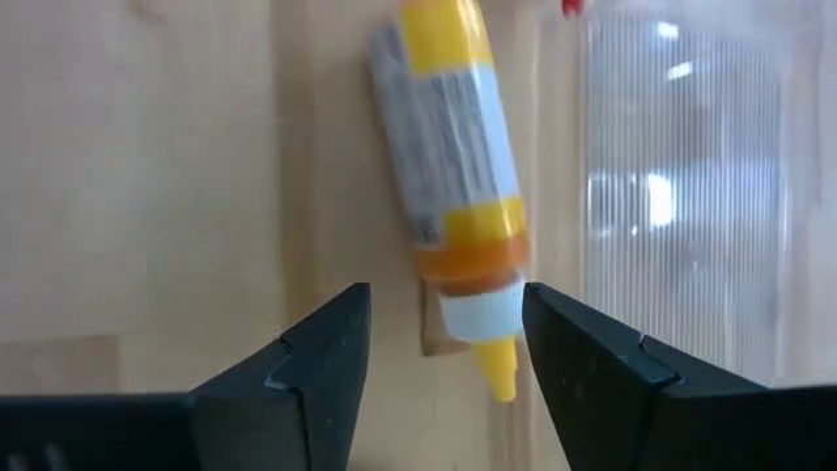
**Does the orange bottle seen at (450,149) lie closer than 3 cm to the tips of the claw?**
No.

